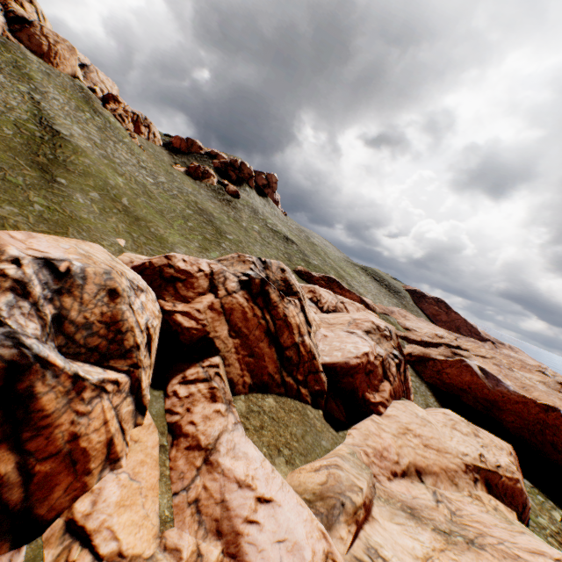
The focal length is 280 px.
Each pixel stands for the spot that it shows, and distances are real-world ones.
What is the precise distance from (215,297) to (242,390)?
6.51m

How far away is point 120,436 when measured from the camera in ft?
37.3

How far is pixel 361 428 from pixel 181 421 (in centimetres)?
1402

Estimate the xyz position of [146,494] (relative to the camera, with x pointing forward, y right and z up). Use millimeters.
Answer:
(11031, -5292, -8394)

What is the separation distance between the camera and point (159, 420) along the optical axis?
14.1m

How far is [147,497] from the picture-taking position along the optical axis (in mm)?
10992

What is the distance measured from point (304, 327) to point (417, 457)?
12.5m

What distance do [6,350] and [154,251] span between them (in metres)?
20.3

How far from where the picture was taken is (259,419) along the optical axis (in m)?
17.6

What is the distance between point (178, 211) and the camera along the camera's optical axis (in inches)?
1581

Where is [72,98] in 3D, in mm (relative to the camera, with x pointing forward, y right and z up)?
(42781, -31752, 27741)

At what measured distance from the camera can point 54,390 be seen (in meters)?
8.88

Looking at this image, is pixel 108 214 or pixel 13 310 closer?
pixel 13 310

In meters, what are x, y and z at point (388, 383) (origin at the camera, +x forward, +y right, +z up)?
(26.31, 10.07, -9.58)

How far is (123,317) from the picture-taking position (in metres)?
12.4

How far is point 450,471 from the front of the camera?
68.7 ft

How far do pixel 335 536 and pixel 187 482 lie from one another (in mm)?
6770

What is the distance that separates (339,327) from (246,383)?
15600mm

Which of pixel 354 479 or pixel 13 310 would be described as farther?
pixel 354 479

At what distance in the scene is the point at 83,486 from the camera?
984 cm

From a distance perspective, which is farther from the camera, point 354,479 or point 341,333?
point 341,333

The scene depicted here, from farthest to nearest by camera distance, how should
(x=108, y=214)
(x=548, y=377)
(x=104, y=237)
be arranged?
(x=548, y=377) > (x=108, y=214) > (x=104, y=237)

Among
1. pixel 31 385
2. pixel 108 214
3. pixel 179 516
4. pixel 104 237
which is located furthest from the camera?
pixel 108 214
